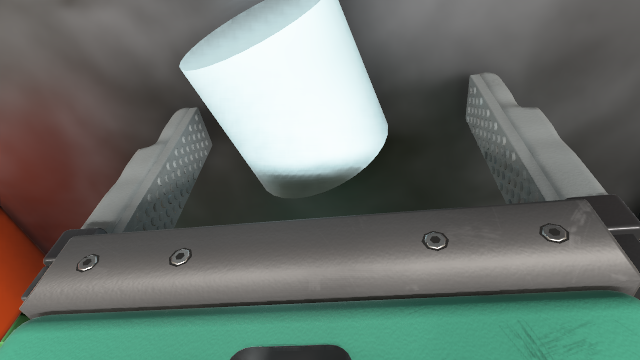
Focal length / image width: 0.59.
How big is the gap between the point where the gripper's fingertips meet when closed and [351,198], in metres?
0.063

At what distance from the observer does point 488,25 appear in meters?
0.149

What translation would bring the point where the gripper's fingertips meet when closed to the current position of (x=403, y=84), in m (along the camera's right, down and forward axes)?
(0.032, -0.013, 0.004)

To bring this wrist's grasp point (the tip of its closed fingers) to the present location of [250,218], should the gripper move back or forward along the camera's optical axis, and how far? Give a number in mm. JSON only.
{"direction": "forward", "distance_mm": 62}

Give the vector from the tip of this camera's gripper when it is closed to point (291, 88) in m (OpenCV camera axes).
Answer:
(-0.013, 0.002, -0.051)

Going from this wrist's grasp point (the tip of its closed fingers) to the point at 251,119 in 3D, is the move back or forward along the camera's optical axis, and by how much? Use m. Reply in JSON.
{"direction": "back", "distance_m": 0.045}

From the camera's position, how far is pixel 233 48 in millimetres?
111

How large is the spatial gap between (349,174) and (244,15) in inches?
2.79

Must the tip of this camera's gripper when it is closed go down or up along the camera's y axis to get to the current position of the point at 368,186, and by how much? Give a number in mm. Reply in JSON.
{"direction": "down", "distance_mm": 32}

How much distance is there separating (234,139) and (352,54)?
0.048 metres

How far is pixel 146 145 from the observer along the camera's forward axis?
0.195 m

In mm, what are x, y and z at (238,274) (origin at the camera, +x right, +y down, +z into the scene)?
(-15, 18, 72)

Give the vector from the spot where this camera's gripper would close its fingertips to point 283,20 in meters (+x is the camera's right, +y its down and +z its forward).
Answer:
(-0.015, -0.017, -0.052)

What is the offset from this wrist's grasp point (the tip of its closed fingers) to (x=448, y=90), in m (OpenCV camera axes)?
(0.051, -0.010, 0.005)

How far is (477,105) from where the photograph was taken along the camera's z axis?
14.2 cm

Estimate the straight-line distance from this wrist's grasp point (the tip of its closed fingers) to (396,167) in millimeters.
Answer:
53

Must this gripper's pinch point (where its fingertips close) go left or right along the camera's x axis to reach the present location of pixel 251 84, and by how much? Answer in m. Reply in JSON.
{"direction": "left", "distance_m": 0.024}

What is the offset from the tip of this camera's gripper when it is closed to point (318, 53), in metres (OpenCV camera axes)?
(-0.005, -0.008, -0.051)

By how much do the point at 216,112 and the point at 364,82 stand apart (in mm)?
50

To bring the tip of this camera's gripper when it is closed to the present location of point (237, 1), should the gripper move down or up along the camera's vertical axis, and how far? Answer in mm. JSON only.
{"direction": "up", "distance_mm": 40}
